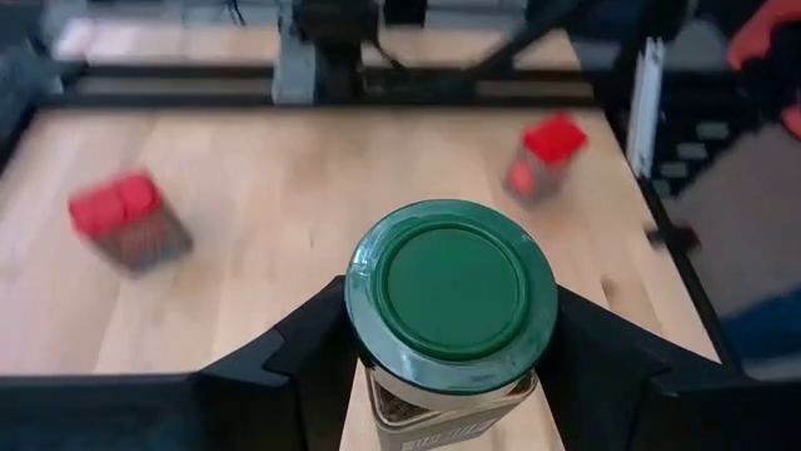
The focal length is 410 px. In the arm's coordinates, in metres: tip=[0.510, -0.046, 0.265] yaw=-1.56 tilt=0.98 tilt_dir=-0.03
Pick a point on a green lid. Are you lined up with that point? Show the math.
Green lid: pixel (454, 305)
Where the gripper would land if it went straight down: (441, 300)
Gap right in the picture ≈ -0.001 m
Gap up in the picture ≈ -0.013 m
Picture right, in the arm's axes = (cos(yaw), sin(yaw)) = (cos(-1.56), sin(-1.56)) = (0.011, -1.000)
Picture up, in the arm's axes = (-sin(yaw), cos(yaw)) = (1.000, 0.011)
Move = gap right * picture right + gap up * picture up = -0.001 * (0.011, -1.000) + (-0.013) * (1.000, 0.011) = (-0.013, 0.001) m
Target = tip + move = (0.510, -0.046) + (-0.013, 0.001) = (0.497, -0.045) m
Distance to move = sqrt((-0.013)^2 + 0.001^2) = 0.013 m
Lined up (within 0.02 m)? 0.013 < 0.02, so yes
